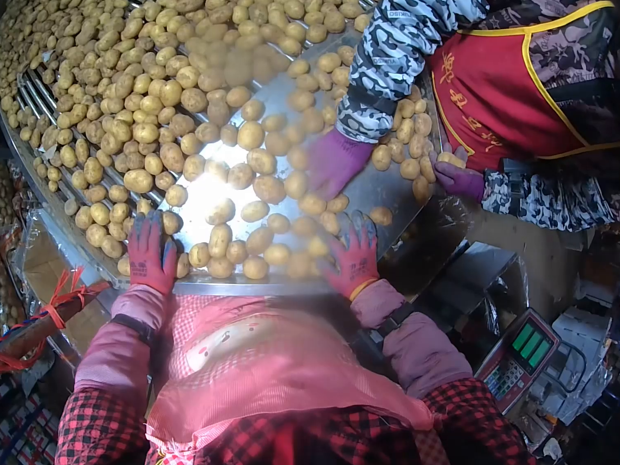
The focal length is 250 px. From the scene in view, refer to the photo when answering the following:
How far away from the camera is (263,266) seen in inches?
18.96

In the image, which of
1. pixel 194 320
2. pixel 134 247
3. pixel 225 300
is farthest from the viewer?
pixel 225 300

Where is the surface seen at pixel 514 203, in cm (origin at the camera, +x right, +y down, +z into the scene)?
(40.1, -6.0, 37.3)

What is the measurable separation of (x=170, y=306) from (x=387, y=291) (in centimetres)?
40.9

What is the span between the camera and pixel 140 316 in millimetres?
318

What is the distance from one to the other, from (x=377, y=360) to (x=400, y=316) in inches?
3.41

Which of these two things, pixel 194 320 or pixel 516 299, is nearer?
pixel 194 320

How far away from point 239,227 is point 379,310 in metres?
0.303

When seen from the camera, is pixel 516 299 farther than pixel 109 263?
Yes

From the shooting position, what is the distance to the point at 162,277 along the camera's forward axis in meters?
0.392

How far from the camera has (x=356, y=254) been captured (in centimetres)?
45.4

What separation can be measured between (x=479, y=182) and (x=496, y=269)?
25.19 inches

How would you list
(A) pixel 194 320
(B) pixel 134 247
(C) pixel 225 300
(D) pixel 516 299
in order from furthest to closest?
(D) pixel 516 299, (C) pixel 225 300, (A) pixel 194 320, (B) pixel 134 247

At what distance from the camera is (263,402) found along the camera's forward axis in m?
0.136

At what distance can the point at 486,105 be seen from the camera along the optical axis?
0.935 feet

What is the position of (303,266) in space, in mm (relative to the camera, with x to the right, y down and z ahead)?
(-12, 67, 494)

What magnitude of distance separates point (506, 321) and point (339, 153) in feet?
4.200

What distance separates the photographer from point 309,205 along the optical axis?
0.479m

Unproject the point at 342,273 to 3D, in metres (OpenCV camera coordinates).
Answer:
(0.059, 0.075, 0.456)

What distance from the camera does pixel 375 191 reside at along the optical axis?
52.7 centimetres

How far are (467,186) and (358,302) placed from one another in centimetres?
31.7

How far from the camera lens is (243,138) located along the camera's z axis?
16.73 inches

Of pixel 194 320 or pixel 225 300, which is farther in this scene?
pixel 225 300
